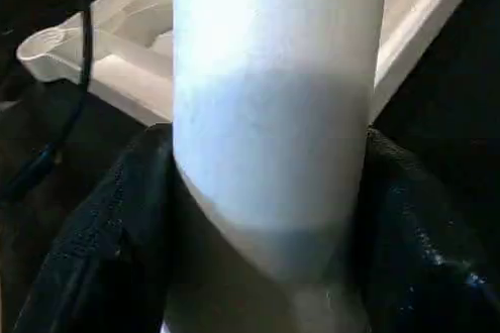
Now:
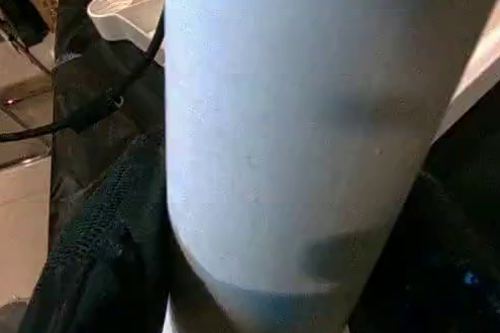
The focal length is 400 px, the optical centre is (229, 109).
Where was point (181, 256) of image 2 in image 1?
on the gripper
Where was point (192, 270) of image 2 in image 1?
on the gripper
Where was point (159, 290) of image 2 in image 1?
on the gripper
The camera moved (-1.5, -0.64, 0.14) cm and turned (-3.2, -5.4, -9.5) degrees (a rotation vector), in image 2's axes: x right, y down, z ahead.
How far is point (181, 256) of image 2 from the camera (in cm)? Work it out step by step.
Match in image 1: it moves with the camera, so can't triangulate
Depth by eye ≈ 7.2 cm
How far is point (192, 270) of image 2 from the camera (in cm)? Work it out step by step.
Match in image 1: it moves with the camera, so can't triangulate
Depth by eye ≈ 7.2 cm
